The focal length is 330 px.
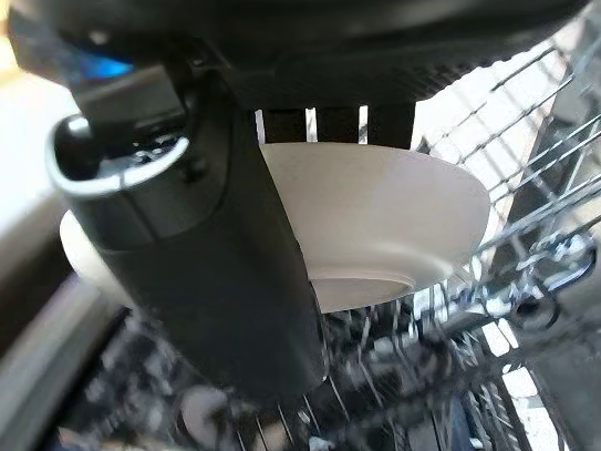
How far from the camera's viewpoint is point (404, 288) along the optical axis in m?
0.126

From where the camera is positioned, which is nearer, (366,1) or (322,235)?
(366,1)

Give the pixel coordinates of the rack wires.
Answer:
[531,289]

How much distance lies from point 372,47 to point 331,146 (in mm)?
35

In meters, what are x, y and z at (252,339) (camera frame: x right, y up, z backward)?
(-0.011, -0.025, -0.074)

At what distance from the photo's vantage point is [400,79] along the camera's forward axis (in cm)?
6.2

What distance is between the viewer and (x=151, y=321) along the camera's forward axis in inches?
2.73

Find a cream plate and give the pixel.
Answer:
(381, 226)

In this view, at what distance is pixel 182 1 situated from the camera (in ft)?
0.138

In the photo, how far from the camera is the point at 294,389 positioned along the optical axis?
8.9 centimetres

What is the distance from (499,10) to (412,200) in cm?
4.9

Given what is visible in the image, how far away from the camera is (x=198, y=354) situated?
0.251 feet

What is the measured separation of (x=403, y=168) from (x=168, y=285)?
63 millimetres

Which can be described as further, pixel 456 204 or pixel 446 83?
pixel 456 204

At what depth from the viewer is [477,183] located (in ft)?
0.324

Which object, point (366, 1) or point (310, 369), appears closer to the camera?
point (366, 1)

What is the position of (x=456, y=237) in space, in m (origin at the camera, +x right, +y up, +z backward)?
(0.046, -0.004, -0.098)

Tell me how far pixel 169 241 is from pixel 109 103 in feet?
0.070

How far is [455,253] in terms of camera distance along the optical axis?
0.100 metres
